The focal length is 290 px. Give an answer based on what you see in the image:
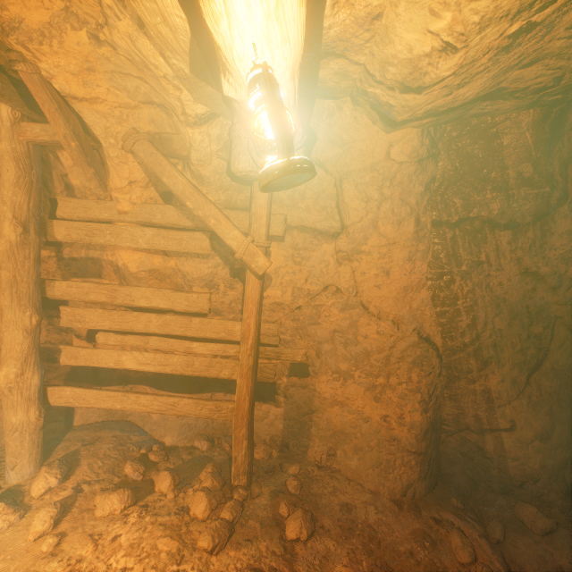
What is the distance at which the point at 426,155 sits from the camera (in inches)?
126

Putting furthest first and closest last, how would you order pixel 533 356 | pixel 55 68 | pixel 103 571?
1. pixel 533 356
2. pixel 103 571
3. pixel 55 68

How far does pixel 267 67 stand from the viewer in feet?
3.20

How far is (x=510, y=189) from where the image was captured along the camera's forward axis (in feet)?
10.6

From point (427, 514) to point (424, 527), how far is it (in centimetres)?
17

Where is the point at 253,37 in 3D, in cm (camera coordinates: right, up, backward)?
(-12, 90, -103)

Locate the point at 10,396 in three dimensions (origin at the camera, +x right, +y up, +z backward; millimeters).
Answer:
(-3109, -1244, -3225)

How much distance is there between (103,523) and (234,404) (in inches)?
67.2

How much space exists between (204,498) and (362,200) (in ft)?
12.2

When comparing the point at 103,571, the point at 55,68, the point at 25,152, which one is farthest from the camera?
the point at 25,152

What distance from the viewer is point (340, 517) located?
3.27 m

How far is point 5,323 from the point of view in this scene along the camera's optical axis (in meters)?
3.12

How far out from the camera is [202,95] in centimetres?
239

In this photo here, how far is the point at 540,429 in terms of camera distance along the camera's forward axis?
11.2 ft

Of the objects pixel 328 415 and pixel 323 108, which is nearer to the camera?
pixel 323 108

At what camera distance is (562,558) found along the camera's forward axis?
2.76 metres

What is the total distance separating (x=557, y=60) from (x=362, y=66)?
1416 mm

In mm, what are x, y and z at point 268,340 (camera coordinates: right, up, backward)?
(-209, -650, -3438)

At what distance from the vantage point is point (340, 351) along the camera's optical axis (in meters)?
3.86

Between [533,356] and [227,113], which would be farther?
[533,356]

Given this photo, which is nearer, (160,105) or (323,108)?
(160,105)

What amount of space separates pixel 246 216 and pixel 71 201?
6.70ft

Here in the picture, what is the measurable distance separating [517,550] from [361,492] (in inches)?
61.9
